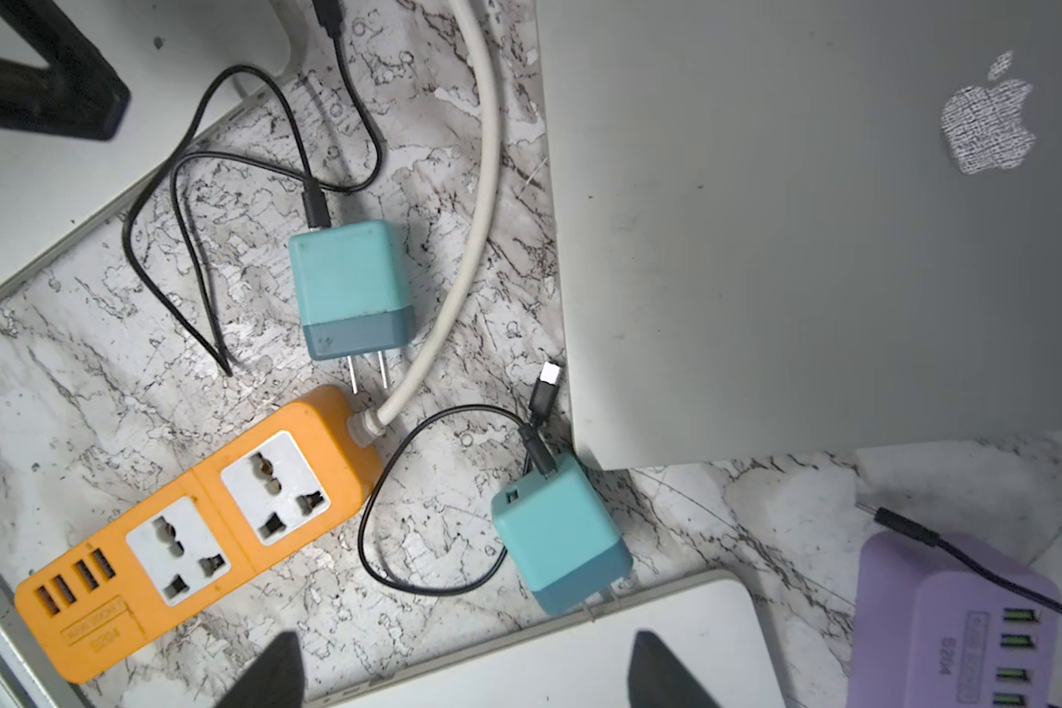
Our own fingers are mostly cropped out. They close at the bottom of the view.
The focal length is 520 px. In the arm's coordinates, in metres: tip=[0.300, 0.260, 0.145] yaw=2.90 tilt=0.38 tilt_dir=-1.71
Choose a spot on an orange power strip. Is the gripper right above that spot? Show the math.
Orange power strip: pixel (195, 532)
Spot straight below the gripper: (485, 466)
Offset right in the picture ≈ -0.116 m
Offset up in the picture ≈ -0.020 m
Picture right, in the arm's axes = (cos(yaw), sin(yaw)) = (cos(2.90), sin(2.90)) = (-0.971, 0.239)
Picture up, in the arm's axes = (-sin(yaw), cos(yaw)) = (-0.239, -0.971)
Move = offset right · picture right + offset up · picture up = -0.116 · (-0.971, 0.239) + (-0.020) · (-0.239, -0.971) = (0.117, -0.008) m
New position = tip + move = (0.300, 0.260) + (0.117, -0.008) = (0.417, 0.252) m
Distance to move = √(0.117² + (-0.008)²) = 0.117 m
Lined up (within 0.02 m)? 0.117 ≥ 0.02, so no
